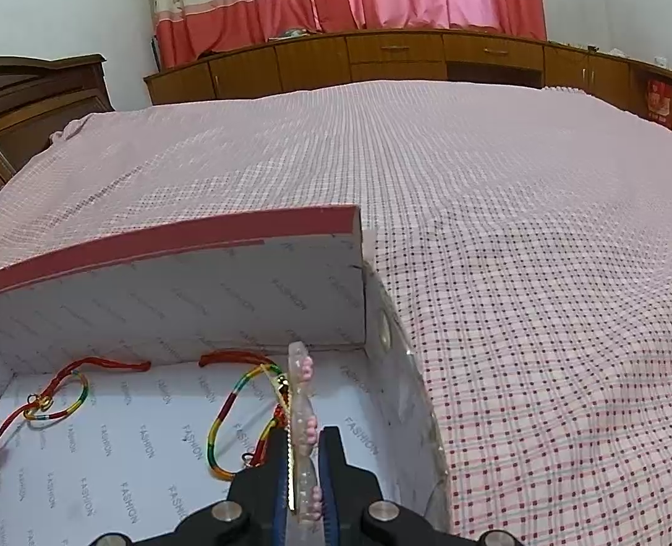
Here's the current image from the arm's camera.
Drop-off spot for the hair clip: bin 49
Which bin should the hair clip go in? The hair clip should go in bin 49.
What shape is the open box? Rectangular
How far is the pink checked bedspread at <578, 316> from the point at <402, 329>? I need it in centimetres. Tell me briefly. I get 12.5 centimeters.
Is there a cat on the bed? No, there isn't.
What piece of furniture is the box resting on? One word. Bed
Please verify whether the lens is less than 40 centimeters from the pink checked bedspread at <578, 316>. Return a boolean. True
